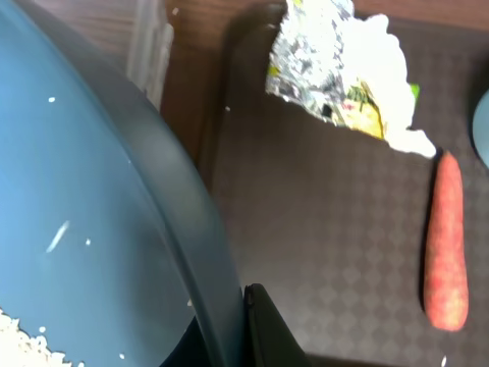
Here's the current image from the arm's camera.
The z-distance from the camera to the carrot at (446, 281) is 23.7 centimeters.
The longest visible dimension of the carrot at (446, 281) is 13.4 centimeters.
